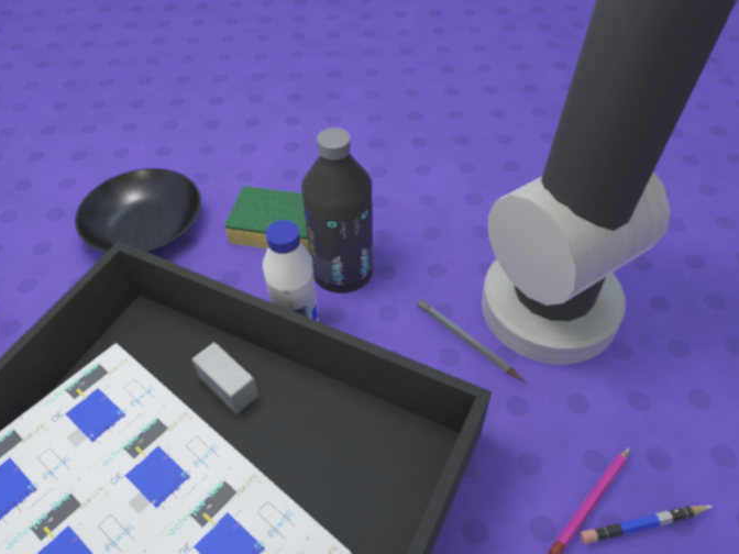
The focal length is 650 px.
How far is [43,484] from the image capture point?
0.51 meters

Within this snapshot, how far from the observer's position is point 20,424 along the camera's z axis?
1.785ft

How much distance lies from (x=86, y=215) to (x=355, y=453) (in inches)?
16.98

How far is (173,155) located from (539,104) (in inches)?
20.24

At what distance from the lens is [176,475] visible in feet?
1.69

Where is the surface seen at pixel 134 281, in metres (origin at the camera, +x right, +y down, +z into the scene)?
(-0.250, 0.005, 0.688)

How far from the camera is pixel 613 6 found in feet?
1.35

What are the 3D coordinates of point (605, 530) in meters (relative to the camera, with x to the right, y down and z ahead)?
(0.192, 0.206, 0.532)

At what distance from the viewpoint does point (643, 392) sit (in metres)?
0.62

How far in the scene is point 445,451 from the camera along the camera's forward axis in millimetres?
585

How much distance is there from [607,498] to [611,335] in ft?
0.52

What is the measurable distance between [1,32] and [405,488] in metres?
1.02

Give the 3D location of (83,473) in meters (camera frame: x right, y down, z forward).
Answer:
(-0.229, 0.157, 0.516)

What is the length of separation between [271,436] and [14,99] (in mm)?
700

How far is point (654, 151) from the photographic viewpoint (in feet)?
1.57

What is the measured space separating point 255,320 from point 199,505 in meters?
0.18

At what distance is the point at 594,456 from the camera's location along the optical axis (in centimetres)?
58.3

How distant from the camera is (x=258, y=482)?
51.0cm
